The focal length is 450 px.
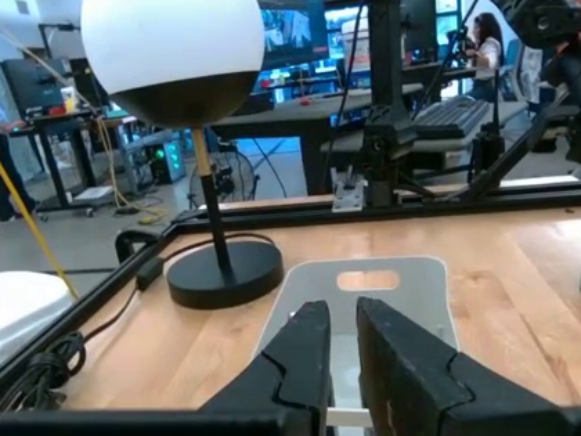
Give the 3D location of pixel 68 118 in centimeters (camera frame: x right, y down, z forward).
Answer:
(-188.4, -84.3, 383.2)

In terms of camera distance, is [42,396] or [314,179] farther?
[314,179]

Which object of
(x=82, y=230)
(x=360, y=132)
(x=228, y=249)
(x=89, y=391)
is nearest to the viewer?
(x=89, y=391)

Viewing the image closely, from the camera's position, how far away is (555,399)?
327 millimetres

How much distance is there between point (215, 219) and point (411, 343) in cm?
50.9

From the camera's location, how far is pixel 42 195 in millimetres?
4436

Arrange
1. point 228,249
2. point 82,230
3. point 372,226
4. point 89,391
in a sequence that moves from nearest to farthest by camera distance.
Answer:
point 89,391 → point 228,249 → point 372,226 → point 82,230

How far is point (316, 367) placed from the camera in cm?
6.9

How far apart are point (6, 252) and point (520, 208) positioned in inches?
138.75

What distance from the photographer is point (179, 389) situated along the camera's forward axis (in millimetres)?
399

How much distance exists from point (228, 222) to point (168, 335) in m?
0.33

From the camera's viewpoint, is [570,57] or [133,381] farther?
[570,57]

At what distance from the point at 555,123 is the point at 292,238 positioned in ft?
1.29

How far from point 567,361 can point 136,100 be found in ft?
1.57

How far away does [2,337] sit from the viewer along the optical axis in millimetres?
1052

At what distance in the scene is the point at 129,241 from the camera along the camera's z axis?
75.0cm

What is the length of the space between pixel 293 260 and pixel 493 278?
0.26 metres

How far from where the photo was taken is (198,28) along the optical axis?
17.87 inches

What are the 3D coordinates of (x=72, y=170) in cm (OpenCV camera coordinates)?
(-223.6, -48.0, 462.3)

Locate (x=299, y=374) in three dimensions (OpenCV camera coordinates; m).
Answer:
(0.001, 0.023, 0.066)

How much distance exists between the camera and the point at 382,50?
662mm

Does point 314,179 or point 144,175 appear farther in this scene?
point 144,175

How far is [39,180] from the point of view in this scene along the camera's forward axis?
4740 millimetres
